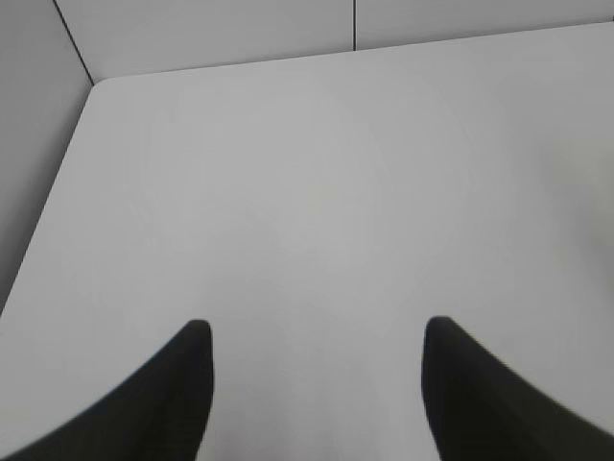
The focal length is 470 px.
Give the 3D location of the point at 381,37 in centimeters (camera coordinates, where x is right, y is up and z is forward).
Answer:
(10.8, 25.7, 69.0)

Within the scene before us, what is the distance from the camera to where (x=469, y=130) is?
54.4 centimetres

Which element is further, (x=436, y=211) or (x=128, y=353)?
(x=436, y=211)

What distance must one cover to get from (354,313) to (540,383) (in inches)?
5.63

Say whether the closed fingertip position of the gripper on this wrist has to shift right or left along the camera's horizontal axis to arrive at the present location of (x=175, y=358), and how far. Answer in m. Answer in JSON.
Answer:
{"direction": "left", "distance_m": 0.029}

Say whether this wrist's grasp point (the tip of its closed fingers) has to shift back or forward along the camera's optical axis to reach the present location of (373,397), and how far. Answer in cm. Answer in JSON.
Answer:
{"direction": "forward", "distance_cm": 22.5}

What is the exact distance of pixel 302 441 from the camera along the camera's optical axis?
328mm

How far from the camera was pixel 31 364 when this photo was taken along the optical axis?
38.9cm

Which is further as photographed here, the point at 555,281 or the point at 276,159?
the point at 276,159

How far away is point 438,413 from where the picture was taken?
10.7 centimetres

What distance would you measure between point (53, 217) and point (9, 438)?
0.761 ft

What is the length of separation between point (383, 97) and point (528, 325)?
0.34 metres

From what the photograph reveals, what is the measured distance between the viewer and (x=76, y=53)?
679mm

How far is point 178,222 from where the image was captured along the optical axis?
0.48 metres

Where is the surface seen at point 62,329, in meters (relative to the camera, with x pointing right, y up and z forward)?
(-0.210, -0.098, 0.409)

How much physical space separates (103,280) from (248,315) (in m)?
0.15

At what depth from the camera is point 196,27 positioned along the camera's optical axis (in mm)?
664

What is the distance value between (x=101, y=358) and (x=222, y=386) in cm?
10.7

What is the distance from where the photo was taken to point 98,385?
37.1 centimetres

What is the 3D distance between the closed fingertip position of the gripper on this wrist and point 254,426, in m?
0.25

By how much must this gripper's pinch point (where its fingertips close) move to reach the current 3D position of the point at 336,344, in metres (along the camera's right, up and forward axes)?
(0.020, -0.067, 0.256)

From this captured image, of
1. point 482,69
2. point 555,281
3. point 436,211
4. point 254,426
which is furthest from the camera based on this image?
point 482,69

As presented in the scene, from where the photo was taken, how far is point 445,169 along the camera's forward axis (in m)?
0.50

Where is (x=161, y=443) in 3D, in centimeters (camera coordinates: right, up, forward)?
(-2.6, -4.0, 8.4)

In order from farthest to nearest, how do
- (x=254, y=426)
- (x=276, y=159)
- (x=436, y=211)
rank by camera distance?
(x=276, y=159)
(x=436, y=211)
(x=254, y=426)

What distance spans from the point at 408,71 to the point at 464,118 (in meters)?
0.12

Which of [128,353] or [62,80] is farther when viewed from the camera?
[62,80]
